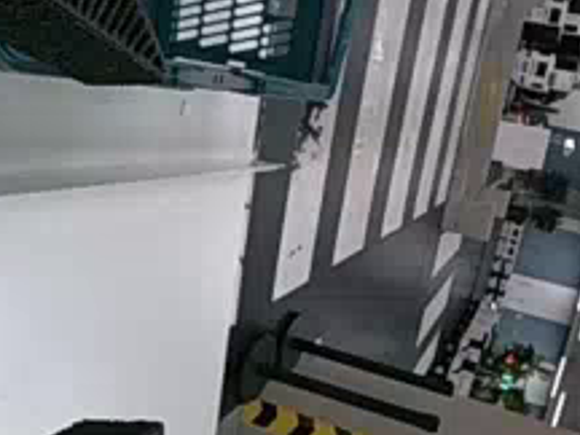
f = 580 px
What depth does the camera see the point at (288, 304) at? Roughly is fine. Somewhere near 296cm.
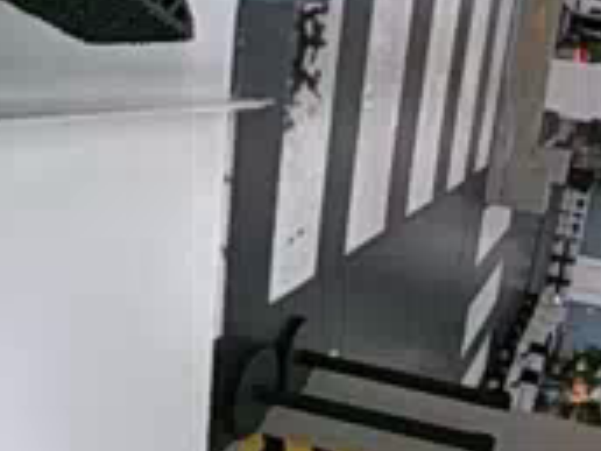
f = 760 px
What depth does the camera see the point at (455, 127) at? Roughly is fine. Somewhere near 499cm.
